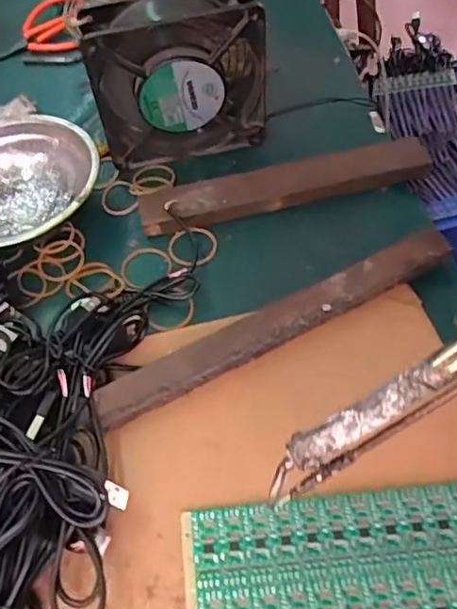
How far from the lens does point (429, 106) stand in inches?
38.96

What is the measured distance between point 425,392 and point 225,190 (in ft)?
0.69

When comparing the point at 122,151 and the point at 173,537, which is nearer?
the point at 173,537

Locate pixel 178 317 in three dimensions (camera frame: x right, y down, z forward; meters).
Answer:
(-0.032, 0.007, 0.363)

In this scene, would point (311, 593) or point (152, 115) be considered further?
point (152, 115)

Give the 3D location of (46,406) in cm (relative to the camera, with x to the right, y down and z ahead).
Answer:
(-9.6, 5.3, 30.1)

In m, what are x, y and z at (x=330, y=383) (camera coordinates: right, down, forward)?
(0.055, 0.042, 0.322)

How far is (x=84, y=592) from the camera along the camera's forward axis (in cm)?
27.7

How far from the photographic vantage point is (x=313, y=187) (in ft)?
1.28

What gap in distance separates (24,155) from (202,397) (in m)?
0.24

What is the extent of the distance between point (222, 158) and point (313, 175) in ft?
0.25

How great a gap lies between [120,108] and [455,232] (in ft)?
2.32

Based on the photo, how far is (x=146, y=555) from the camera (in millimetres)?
282

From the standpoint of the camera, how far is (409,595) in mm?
269

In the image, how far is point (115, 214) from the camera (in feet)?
1.33

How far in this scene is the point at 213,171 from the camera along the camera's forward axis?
1.421ft

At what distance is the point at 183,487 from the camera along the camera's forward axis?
0.30m

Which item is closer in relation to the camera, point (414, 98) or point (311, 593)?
point (311, 593)

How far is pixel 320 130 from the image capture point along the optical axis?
1.444 ft

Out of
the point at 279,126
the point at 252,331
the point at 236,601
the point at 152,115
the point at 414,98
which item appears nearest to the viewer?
the point at 236,601

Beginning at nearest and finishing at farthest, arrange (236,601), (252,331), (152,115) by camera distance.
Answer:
(236,601) → (252,331) → (152,115)

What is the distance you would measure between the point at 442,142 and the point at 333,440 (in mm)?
886

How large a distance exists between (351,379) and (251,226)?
0.13 meters
